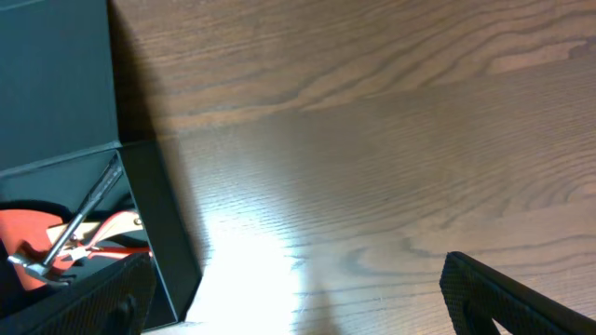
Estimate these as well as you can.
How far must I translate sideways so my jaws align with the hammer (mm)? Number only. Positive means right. -285
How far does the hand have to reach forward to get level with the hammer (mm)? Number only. 179
